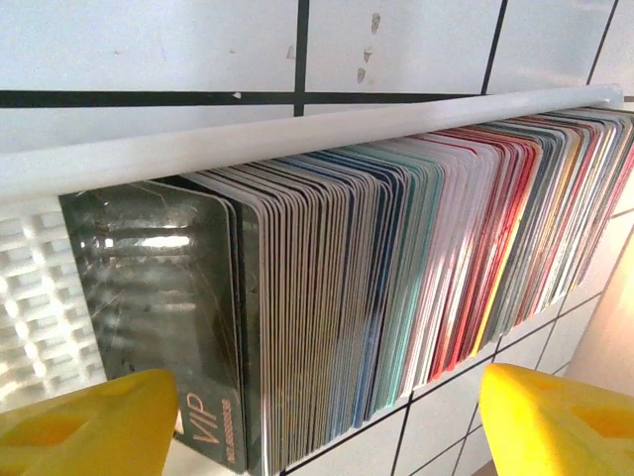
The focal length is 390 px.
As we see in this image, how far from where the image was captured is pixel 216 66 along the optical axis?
0.365ft

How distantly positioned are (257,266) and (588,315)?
47.9 centimetres

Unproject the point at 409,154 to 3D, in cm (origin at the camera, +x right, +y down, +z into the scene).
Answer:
(2.4, -2.3, 10.1)

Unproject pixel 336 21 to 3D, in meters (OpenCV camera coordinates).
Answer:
(0.006, -0.071, 0.126)

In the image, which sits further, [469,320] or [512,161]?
[469,320]

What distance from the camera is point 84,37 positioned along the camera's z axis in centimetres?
9.2

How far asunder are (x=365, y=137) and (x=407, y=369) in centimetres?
7.6

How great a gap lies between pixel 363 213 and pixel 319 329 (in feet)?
0.098

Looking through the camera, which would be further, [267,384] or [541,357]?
[541,357]

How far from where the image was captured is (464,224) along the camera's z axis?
0.368ft

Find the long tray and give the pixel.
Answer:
[298, 134]

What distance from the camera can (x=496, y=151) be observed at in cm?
10.9

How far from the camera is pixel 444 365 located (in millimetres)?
143

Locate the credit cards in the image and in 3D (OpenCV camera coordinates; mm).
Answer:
(396, 258), at (21, 4, 101)

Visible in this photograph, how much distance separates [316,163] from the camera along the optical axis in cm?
9.2

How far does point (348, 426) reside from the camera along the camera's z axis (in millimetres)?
122

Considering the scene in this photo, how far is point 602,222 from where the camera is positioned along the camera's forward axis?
17.5cm

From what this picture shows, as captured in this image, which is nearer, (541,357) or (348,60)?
(348,60)

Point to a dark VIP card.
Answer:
[169,328]

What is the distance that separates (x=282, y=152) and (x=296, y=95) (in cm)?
4.9
